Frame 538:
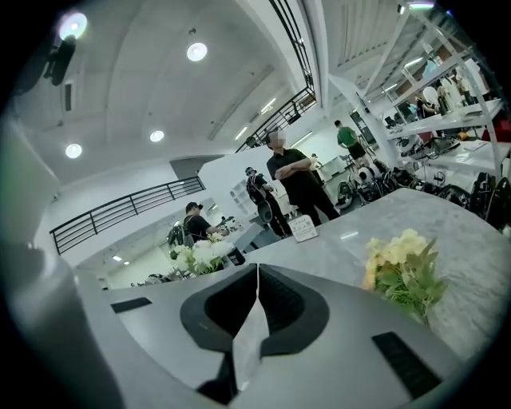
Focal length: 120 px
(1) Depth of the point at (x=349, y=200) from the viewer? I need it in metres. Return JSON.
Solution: {"result_m": 1.98}
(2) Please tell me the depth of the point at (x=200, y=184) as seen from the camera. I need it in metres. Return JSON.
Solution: {"result_m": 5.09}
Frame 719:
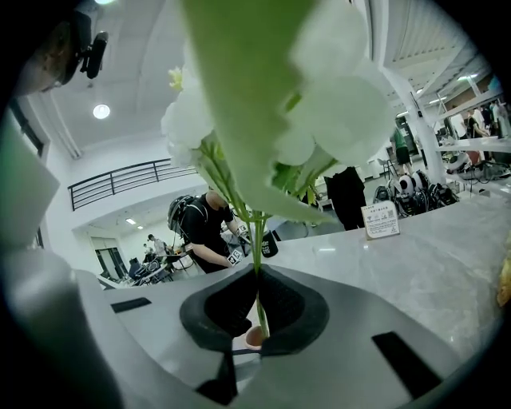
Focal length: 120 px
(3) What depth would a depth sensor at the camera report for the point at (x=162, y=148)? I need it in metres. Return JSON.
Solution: {"result_m": 3.50}
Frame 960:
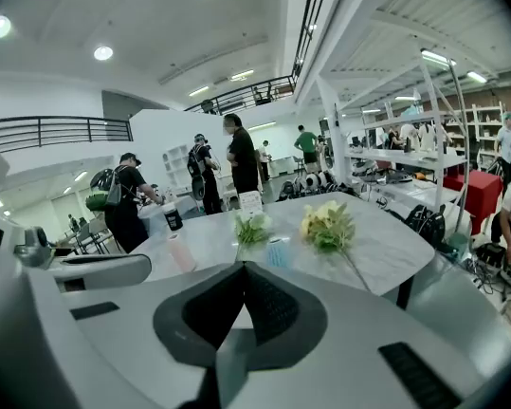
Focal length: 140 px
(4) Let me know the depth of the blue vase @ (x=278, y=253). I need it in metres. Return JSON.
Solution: {"result_m": 0.28}
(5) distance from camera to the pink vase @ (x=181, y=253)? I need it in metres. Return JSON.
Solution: {"result_m": 0.39}
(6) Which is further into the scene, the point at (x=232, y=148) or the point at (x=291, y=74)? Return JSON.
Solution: {"result": "point at (x=291, y=74)"}
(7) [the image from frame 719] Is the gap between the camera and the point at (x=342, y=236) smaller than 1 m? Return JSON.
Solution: {"result": true}
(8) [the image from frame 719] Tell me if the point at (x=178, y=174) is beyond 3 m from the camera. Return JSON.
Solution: {"result": true}
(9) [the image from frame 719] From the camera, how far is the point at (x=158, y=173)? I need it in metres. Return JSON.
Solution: {"result_m": 3.31}
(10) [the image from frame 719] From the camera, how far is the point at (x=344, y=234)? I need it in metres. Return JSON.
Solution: {"result_m": 0.45}
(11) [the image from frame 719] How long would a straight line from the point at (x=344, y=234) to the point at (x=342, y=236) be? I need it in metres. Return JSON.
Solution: {"result_m": 0.02}
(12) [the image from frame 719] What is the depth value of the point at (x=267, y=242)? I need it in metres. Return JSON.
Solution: {"result_m": 0.54}
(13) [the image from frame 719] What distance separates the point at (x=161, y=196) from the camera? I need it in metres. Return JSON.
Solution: {"result_m": 3.28}
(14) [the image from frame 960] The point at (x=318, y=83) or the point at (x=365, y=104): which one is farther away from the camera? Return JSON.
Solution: {"result": "point at (x=318, y=83)"}
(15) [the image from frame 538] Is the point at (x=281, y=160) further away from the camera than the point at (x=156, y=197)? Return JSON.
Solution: {"result": false}
